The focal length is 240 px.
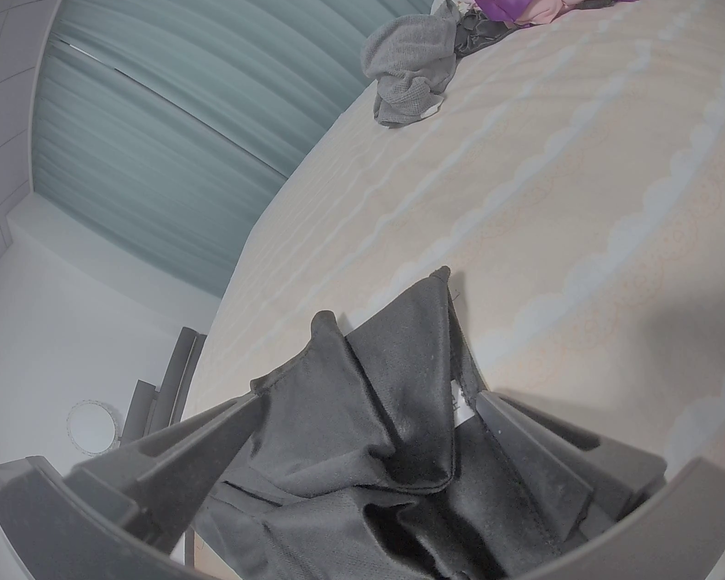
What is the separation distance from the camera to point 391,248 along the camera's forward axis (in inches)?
7.76

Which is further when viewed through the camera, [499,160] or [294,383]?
[294,383]

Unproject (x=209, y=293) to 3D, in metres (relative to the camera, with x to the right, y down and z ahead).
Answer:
(-1.671, 0.048, 2.341)

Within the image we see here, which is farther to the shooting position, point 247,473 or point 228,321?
point 228,321

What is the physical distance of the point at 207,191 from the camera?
150.7 centimetres

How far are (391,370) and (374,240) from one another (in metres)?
0.130

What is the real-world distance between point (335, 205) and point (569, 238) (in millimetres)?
316

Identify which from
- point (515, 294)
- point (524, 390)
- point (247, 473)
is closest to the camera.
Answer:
point (524, 390)

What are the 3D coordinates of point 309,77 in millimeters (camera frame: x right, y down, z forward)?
(-305, -1202, 1044)

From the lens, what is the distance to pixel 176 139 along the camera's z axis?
46.29 inches

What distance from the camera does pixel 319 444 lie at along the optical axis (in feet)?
0.471

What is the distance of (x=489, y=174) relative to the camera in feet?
0.479

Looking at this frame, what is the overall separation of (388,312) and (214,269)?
2.439m

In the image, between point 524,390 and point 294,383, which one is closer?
point 524,390

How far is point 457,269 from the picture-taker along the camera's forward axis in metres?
0.138

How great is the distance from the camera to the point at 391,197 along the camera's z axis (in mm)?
234

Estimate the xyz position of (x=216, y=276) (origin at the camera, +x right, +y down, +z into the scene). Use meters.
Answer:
(-1.464, -0.123, 2.166)

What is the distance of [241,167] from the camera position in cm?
141.4

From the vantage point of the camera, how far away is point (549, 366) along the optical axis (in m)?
0.080

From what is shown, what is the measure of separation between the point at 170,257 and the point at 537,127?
2.692m

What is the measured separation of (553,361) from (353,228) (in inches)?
9.13

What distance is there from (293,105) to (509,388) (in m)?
1.627

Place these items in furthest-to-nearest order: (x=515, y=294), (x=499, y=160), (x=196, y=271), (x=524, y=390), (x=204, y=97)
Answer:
(x=196, y=271) → (x=204, y=97) → (x=499, y=160) → (x=515, y=294) → (x=524, y=390)
